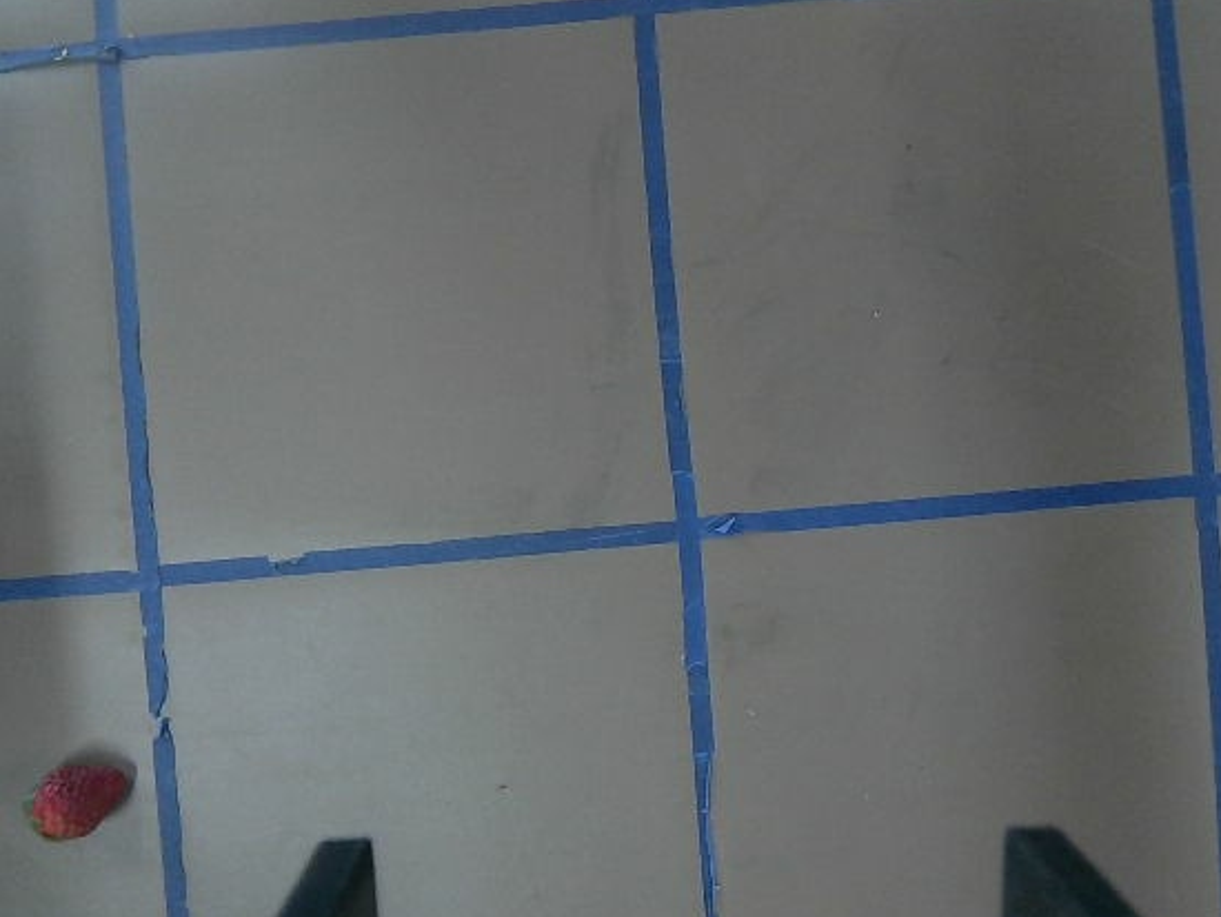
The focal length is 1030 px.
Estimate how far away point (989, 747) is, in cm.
46.6
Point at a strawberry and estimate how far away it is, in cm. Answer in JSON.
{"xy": [76, 793], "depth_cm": 44.0}
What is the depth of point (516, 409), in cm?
46.2
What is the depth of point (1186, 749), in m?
0.466
